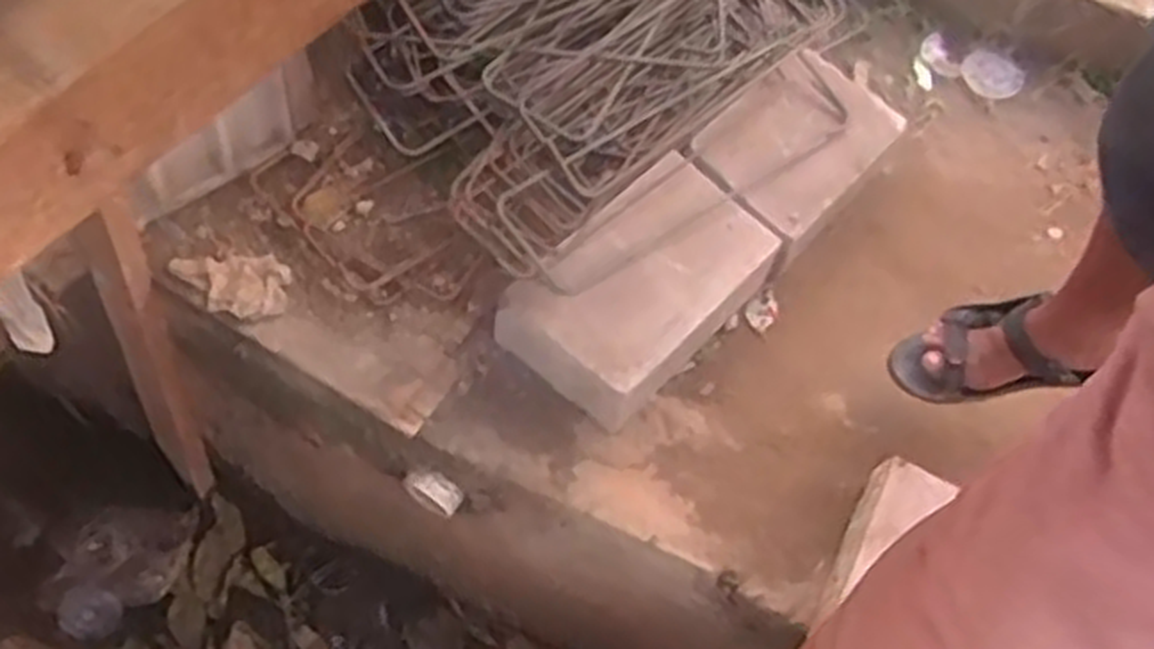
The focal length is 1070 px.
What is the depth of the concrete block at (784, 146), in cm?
145.8
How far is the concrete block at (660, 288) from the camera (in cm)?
136.3
